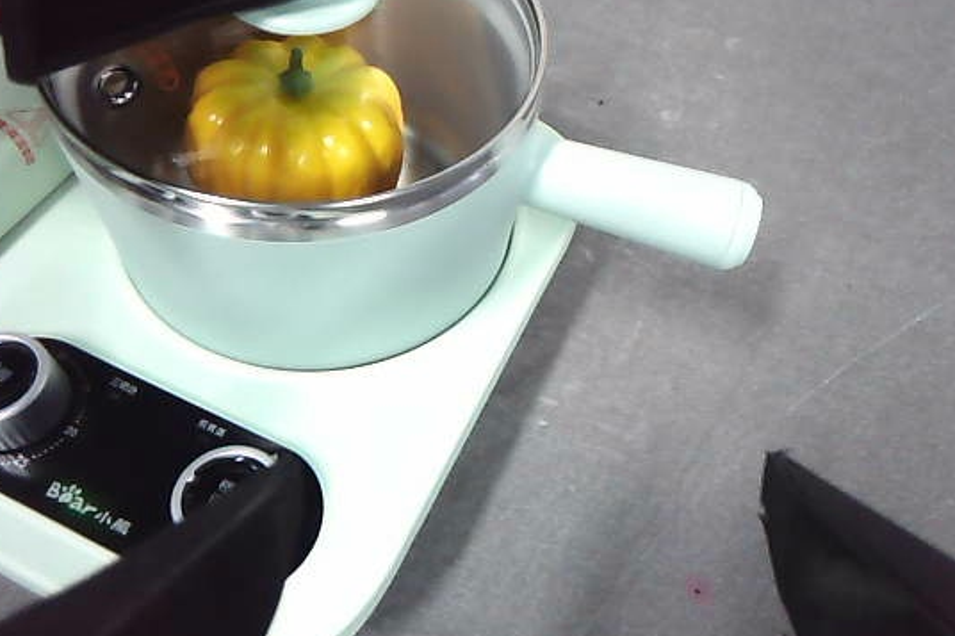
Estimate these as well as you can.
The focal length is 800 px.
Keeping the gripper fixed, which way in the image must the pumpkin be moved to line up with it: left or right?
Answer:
right
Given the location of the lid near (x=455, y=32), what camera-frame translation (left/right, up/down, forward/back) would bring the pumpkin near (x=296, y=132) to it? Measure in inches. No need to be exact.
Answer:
right 2, then up 2, then forward 1
